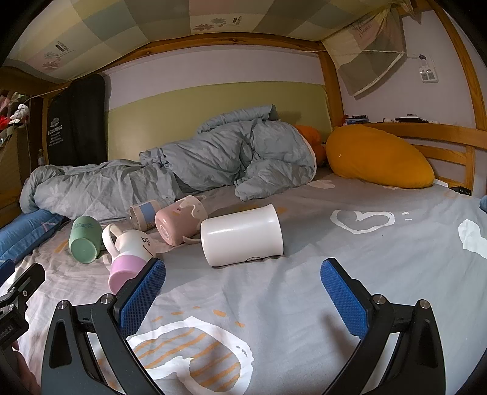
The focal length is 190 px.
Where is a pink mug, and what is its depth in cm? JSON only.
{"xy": [178, 221], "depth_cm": 34.6}
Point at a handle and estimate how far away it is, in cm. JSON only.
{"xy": [112, 228], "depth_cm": 23.3}
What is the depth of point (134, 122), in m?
0.86
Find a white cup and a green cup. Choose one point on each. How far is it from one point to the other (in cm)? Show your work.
White cup: pixel (249, 235), depth ≈ 25.1 cm
Green cup: pixel (85, 238), depth ≈ 28.7 cm
Gap in the image plane ≈ 34.5 cm
Depth gap = 28.7 - 25.1 = 3.6 cm
Total distance = √(gap in the image plane² + depth gap²) = √(34.5² + 3.6²) = 34.7 cm
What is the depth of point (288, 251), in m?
0.28
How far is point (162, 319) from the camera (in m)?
0.17
